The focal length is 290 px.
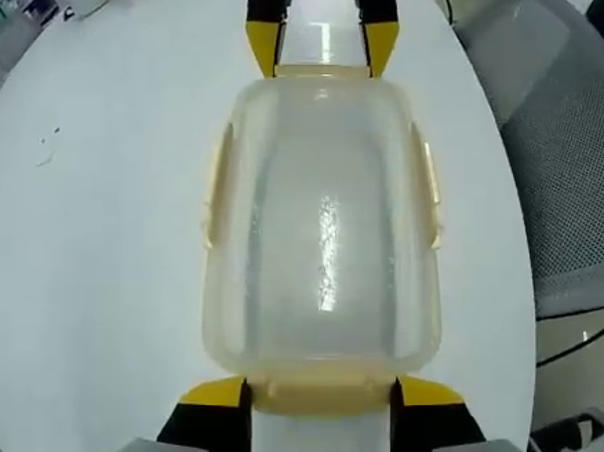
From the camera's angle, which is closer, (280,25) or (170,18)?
(280,25)

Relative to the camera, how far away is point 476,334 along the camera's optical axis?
19.6 centimetres

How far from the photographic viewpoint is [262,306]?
0.569 feet

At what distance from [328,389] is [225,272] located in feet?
0.349

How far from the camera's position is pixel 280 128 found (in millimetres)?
208

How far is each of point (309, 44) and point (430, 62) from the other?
15.5 centimetres

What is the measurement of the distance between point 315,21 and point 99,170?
0.336m

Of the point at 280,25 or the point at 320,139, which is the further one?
the point at 320,139

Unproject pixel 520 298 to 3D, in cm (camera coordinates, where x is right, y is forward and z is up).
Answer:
(19.4, 20.2, -6.3)

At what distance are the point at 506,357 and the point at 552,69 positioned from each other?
32.4 cm

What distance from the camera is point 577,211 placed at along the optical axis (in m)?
0.186

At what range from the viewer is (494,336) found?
0.634ft

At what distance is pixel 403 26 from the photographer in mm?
334

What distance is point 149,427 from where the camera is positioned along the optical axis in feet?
0.598

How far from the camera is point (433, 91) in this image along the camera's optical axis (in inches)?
11.21

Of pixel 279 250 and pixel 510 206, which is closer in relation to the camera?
pixel 279 250

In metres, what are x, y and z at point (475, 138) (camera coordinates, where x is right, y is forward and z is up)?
(0.180, 0.261, 0.096)
